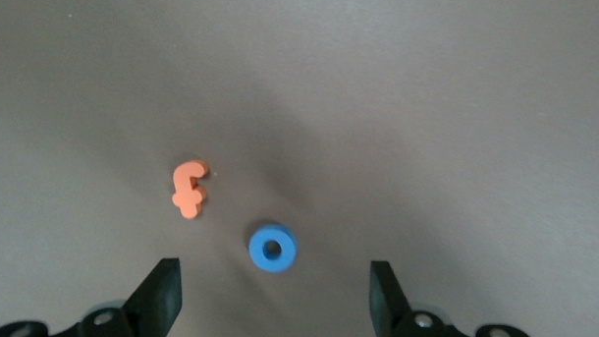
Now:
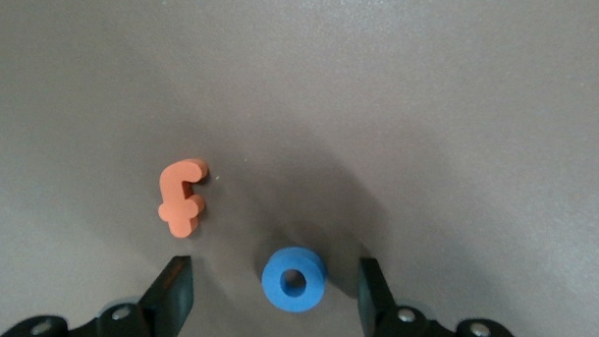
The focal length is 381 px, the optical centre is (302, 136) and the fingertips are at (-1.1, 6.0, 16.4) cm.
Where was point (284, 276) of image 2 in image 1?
[266, 245]
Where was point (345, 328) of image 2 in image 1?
[312, 285]
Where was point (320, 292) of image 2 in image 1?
[293, 256]
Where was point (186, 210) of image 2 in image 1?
[193, 198]
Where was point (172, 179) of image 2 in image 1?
[182, 175]
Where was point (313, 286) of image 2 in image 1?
[287, 252]
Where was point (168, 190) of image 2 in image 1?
[179, 183]
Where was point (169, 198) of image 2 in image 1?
[180, 189]
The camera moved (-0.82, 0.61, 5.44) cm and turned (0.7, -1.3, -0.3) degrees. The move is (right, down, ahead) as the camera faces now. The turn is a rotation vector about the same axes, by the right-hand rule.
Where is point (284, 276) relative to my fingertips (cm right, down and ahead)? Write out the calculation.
Same point in image 1: (266, 245)
Lens distortion: small
Without the rotation = (266, 245) rotated by (-0.7, 1.3, 0.3) degrees = (274, 250)
Shift in y = 250 - 276 = -26 px
Pixels from centre = 250 - 136 = 114 px
Depth = (focal length × move down - pixels from centre × move ahead) / shift = (381 × 0.61 - 114 × 5.44) / (-26) = (232.41 - 620.16) / (-26) = -387.75 / (-26) = 14.9 cm
Right of the camera = (x - centre x) × depth / focal length = (284 - 302) × 14.9 / 381 = -0.7 cm
Down from the camera = (y - centre y) × depth / focal length = (276 - 136) × 14.9 / 381 = 5.5 cm
Offset = (right, down, depth) - fingertips = (-0.7, 5.5, 14.9) - (-1.1, 6.0, 16.4) = (0.4, -0.5, -1.5) cm
Would the fingertips close on that exact spot? yes
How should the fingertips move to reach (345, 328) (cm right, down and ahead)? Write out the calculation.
Same point in image 1: (312, 285)
Lens distortion: small
Without the rotation = (312, 285) rotated by (-0.7, 1.3, 0.3) degrees = (320, 291)
Shift in y = 291 - 328 = -37 px
Pixels from centre = 291 - 136 = 155 px
Depth = (focal length × move down - pixels from centre × move ahead) / shift = (381 × 0.61 - 155 × 5.44) / (-37) = (232.41 - 843.2) / (-37) = -610.79 / (-37) = 16.5 cm
Right of the camera = (x - centre x) × depth / focal length = (345 - 302) × 16.5 / 381 = 1.9 cm
Down from the camera = (y - centre y) × depth / focal length = (328 - 136) × 16.5 / 381 = 8.3 cm
Offset = (right, down, depth) - fingertips = (1.9, 8.3, 16.5) - (-1.1, 6.0, 16.4) = (3.0, 2.3, 0.1) cm
Would the fingertips close on that exact spot? no
